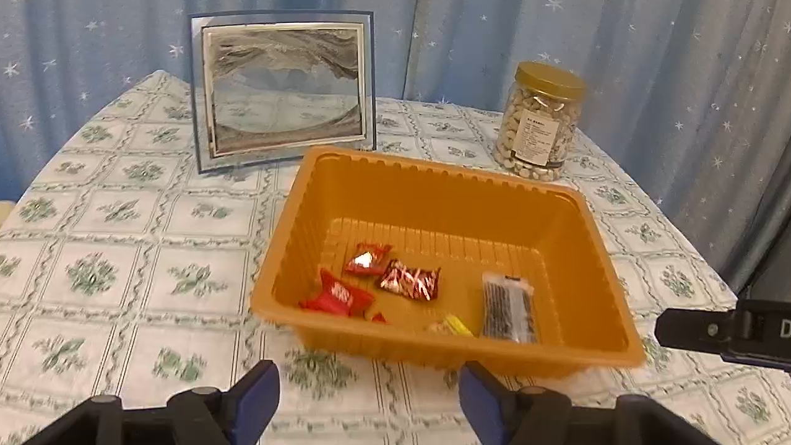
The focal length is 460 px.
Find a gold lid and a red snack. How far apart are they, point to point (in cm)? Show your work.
Gold lid: at (539, 76), depth ~ 51.7 cm
Red snack: at (415, 283), depth ~ 37.8 cm
Difference across the image ~ 30.0 cm
Depth difference = 51.7 - 37.8 = 13.9 cm
Total distance = sqrt(difference across the image**2 + depth difference**2) = sqrt(30.0**2 + 13.9**2) = 33.1 cm
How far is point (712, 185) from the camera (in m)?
1.06
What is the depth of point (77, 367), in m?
0.28
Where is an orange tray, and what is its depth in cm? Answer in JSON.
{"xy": [460, 221], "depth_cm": 44.2}
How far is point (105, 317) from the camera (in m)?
0.32
